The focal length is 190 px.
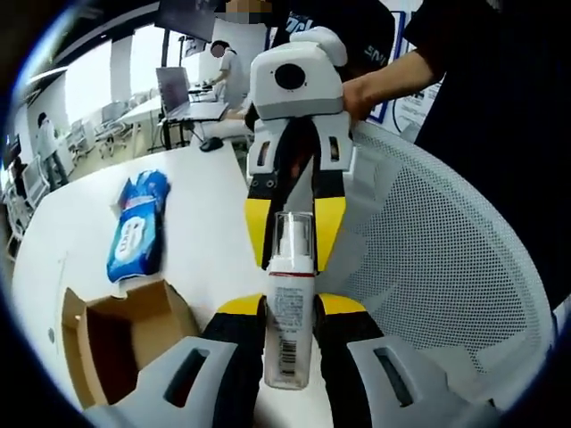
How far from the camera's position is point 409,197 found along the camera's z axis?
7.50 inches

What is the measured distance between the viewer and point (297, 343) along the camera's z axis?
89mm

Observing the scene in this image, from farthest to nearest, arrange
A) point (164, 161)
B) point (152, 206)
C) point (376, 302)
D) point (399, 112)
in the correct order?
point (399, 112)
point (164, 161)
point (152, 206)
point (376, 302)

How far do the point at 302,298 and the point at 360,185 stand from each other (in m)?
0.181

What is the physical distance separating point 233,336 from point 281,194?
0.346 ft

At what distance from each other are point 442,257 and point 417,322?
0.089m

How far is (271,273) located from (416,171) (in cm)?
19.2

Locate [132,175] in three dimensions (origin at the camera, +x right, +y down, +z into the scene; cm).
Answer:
(-54.6, -12.7, 46.0)

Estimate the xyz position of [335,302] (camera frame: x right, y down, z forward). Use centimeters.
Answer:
(2.4, 5.0, 9.3)

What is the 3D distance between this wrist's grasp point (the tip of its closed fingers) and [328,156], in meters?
0.096

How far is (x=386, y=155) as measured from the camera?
207 millimetres

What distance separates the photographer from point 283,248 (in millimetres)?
112

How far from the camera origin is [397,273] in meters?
0.197

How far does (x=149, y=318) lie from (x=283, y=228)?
0.276 metres

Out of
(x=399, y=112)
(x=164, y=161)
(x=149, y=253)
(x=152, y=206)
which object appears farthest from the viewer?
(x=399, y=112)

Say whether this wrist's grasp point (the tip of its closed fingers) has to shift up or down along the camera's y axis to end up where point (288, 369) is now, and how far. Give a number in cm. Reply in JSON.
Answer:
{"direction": "down", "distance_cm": 4.3}

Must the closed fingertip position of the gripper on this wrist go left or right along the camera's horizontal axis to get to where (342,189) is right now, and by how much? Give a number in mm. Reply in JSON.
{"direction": "right", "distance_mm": 35}

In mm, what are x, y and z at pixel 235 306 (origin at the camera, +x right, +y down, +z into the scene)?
(-31, 50, 89)

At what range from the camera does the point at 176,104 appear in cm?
65.4

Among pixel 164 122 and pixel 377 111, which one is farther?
pixel 377 111

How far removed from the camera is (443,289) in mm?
151

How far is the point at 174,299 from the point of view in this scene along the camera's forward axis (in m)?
0.176

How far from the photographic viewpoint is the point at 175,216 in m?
0.365

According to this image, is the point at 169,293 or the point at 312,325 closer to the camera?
the point at 312,325

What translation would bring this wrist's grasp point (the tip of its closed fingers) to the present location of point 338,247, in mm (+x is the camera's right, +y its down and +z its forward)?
(68, -1, 134)

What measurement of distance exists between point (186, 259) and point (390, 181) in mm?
347

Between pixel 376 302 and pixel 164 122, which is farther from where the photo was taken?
pixel 164 122
